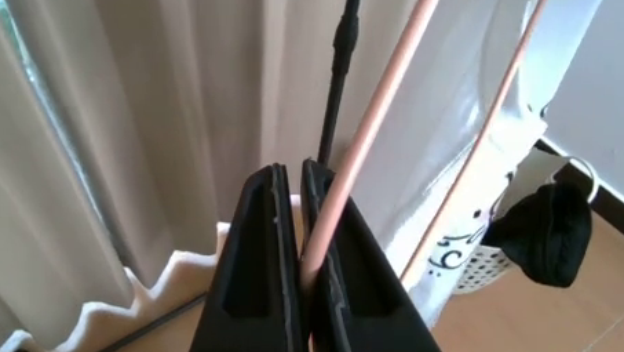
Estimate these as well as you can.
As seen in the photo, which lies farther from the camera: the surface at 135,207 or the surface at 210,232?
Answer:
The surface at 210,232 is deeper.
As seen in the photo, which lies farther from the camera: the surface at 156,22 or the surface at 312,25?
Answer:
The surface at 312,25 is deeper.
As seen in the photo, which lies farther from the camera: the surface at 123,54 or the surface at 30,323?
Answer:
The surface at 30,323 is deeper.
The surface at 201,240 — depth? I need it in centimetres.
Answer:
The camera is 125.3 cm from the surface at 201,240.
